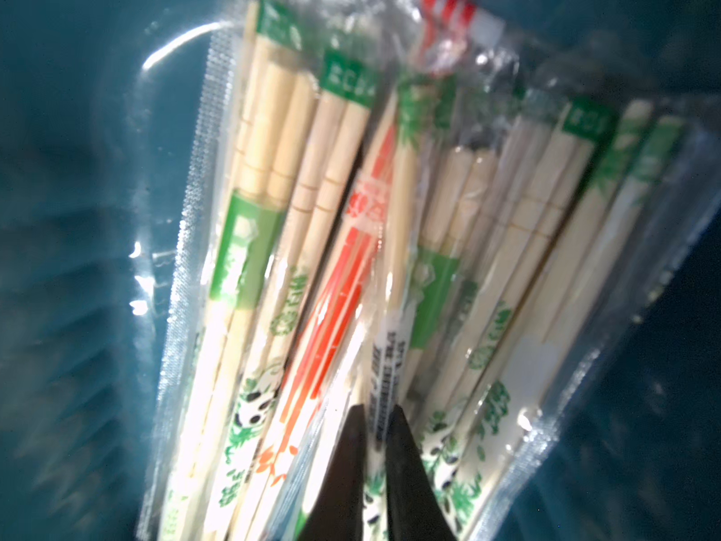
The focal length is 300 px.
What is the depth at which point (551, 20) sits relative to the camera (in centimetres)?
6.2

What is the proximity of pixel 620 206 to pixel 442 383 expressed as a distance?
0.05 metres

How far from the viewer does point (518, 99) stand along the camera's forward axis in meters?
0.06

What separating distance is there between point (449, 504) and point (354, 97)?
0.11 m

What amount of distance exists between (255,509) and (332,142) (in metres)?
0.11

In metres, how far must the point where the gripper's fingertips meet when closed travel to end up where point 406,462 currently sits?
0.03

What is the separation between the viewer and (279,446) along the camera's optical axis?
91 mm

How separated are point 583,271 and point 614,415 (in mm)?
43

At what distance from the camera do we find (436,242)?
0.07 m

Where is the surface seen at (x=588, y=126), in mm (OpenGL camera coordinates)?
(46, 27, -60)

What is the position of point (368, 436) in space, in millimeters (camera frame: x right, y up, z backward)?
(2, -41, -81)

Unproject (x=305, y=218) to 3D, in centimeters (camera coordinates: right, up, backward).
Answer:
(-1.2, 1.1, -6.6)

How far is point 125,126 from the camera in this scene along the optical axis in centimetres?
7.0

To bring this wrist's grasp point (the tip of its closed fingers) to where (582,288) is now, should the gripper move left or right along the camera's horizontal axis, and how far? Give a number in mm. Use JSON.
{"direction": "right", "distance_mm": 48}

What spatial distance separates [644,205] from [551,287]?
0.076ft

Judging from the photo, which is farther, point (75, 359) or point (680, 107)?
point (75, 359)

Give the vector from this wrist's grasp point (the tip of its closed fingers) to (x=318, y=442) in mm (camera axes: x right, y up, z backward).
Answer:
(-13, 1, 5)

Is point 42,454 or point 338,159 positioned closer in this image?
point 338,159

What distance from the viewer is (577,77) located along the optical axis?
0.204ft

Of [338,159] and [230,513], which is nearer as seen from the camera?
[338,159]

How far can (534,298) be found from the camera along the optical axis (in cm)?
7.2

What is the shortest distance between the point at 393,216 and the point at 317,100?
27mm

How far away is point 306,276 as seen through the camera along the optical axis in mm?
72

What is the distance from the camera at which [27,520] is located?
0.09 meters

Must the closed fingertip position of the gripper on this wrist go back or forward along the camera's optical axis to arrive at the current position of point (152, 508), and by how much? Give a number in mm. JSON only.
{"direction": "forward", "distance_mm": 32}
